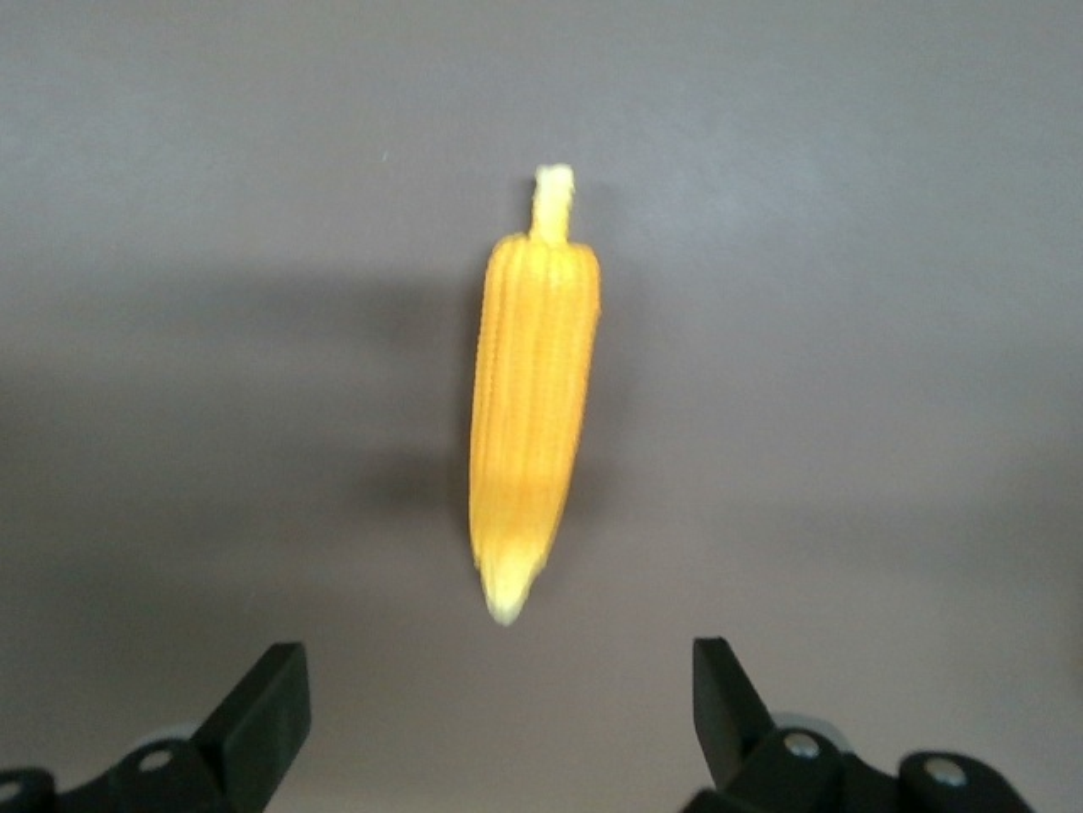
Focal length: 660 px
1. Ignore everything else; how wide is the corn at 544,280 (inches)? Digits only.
1.8
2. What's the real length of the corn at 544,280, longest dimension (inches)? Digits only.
8.1
